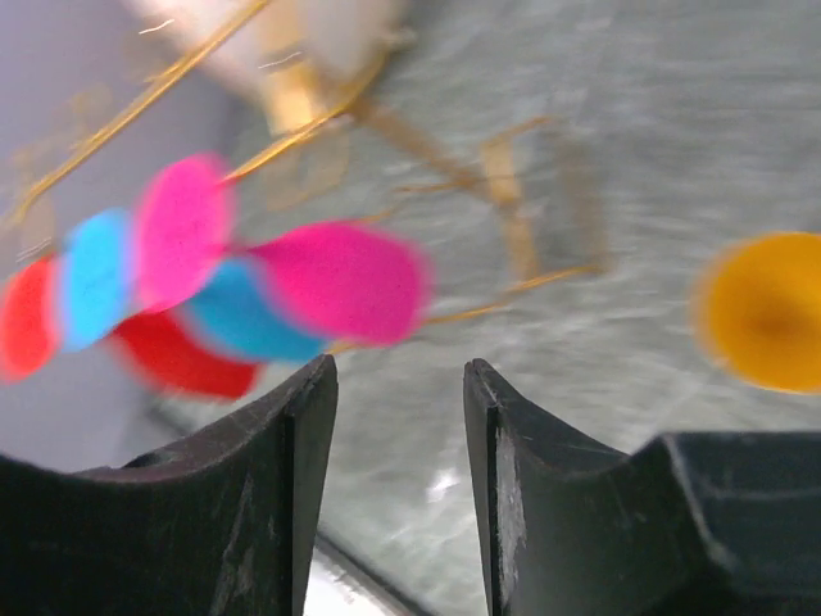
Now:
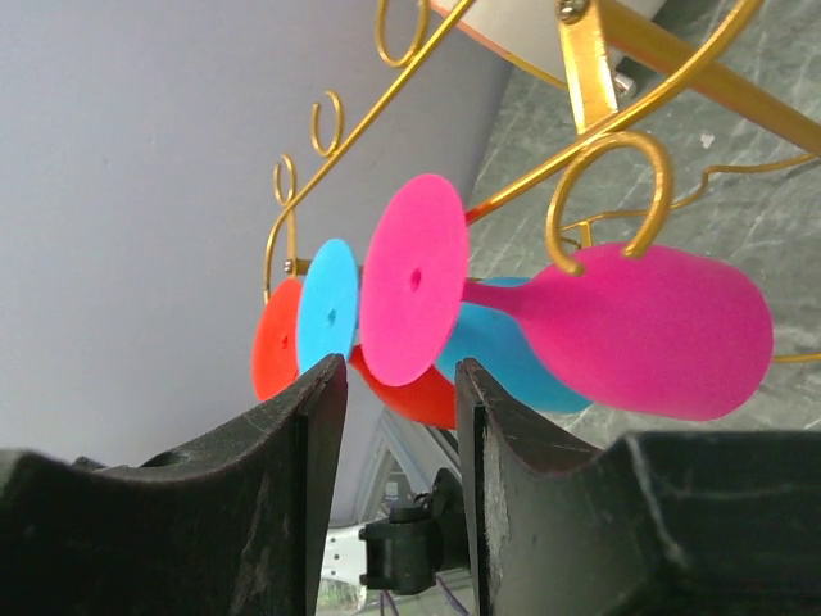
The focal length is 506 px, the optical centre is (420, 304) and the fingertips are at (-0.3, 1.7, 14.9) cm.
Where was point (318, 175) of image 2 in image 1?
[74, 164]
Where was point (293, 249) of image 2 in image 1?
[51, 227]
